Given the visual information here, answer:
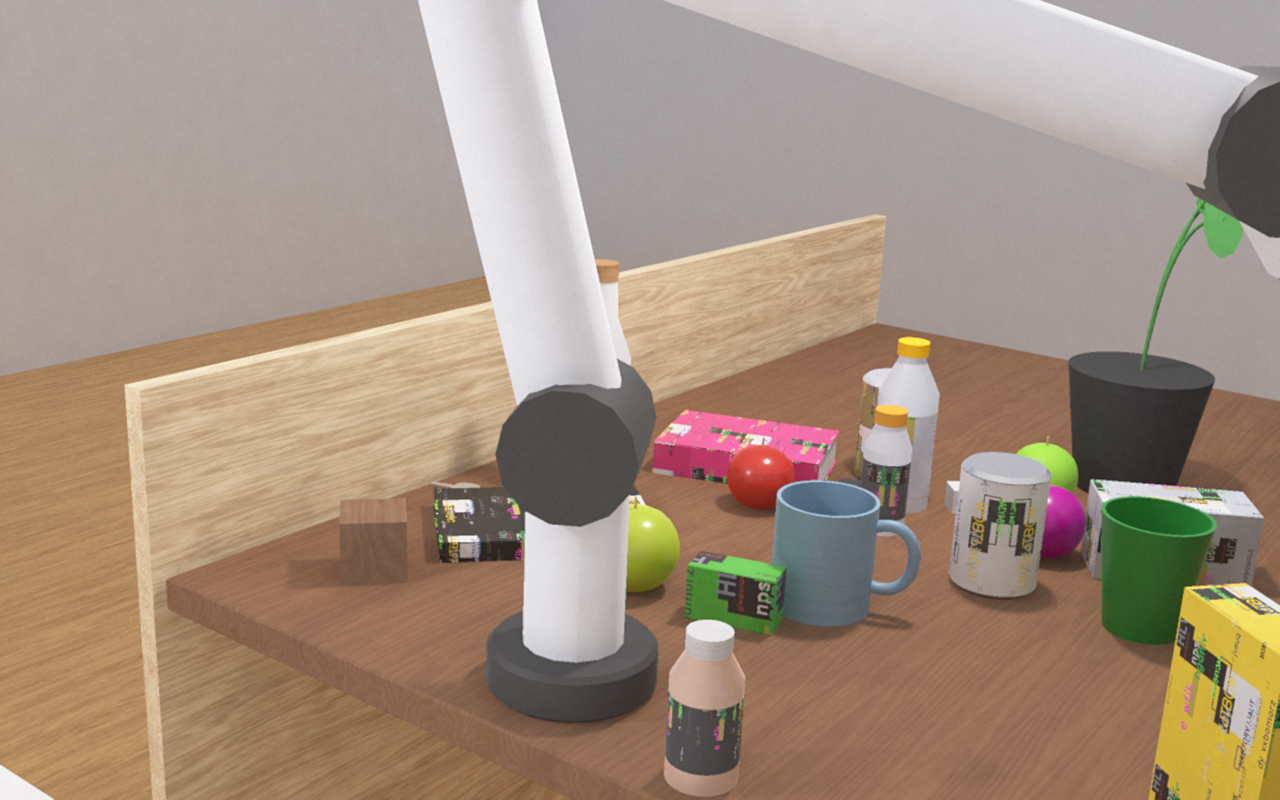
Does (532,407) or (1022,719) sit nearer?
(532,407)

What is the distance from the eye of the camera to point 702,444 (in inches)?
56.25

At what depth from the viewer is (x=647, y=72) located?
5181 mm

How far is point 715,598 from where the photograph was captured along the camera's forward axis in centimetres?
110.2

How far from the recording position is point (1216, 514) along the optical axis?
1196 mm

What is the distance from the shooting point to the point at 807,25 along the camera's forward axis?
829mm

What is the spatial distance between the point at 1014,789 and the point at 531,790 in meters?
0.87

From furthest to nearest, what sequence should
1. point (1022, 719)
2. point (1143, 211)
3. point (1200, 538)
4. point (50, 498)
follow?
point (1143, 211)
point (50, 498)
point (1200, 538)
point (1022, 719)

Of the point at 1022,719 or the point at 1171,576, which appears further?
the point at 1171,576

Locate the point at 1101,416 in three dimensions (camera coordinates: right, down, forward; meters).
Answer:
(0.465, 0.017, 1.395)

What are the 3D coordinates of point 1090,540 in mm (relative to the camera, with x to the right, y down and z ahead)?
(406, 127, 1248)

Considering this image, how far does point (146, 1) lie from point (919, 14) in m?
3.73

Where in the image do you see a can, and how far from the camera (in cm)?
(999, 525), 115.4 cm

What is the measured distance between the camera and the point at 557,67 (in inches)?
213.62

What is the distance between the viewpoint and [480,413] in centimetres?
143.4

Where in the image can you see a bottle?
(705,713)

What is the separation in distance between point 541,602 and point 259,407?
37.7 cm

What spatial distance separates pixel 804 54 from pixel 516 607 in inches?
155.97

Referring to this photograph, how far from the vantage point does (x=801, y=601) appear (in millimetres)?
1113
